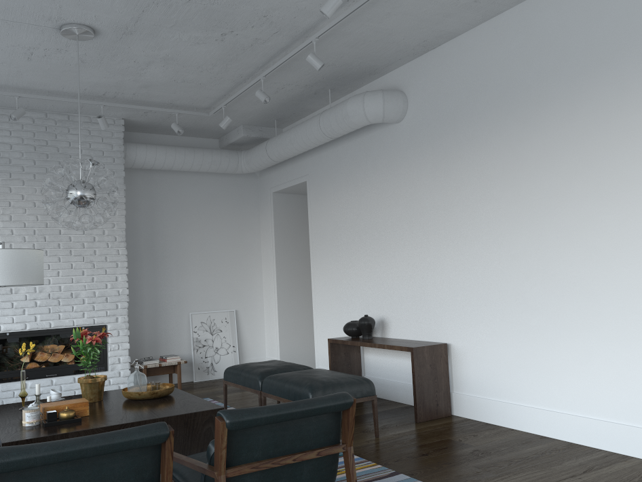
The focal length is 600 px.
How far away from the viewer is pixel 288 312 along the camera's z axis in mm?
8150

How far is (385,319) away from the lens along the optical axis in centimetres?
603

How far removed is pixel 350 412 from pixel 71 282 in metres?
4.83

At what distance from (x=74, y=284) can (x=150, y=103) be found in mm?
2158

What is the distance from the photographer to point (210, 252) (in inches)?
318

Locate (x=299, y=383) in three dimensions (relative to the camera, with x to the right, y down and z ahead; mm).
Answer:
(-161, 1070, 4533)

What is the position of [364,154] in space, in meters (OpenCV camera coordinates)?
(0.46, -0.91, 6.31)

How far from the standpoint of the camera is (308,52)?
5.31 m

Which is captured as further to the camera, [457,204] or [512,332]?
[457,204]

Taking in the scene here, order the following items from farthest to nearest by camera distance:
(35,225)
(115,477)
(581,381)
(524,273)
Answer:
(35,225)
(524,273)
(581,381)
(115,477)

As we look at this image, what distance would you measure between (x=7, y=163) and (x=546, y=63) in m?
5.37

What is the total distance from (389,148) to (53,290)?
3886 mm

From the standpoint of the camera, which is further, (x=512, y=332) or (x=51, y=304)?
(x=51, y=304)

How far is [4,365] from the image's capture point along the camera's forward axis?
6.21 meters

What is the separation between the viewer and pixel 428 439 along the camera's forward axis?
445 centimetres

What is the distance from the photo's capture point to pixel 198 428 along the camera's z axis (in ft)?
12.8

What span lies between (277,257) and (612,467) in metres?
5.21

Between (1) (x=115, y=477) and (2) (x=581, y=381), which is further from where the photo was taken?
(2) (x=581, y=381)

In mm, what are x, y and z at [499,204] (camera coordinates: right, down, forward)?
(1408, -286, 4736)

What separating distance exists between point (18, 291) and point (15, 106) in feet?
6.45

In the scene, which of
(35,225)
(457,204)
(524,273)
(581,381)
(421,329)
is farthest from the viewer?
(35,225)

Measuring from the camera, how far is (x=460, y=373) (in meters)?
5.13

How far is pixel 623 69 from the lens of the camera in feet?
12.6
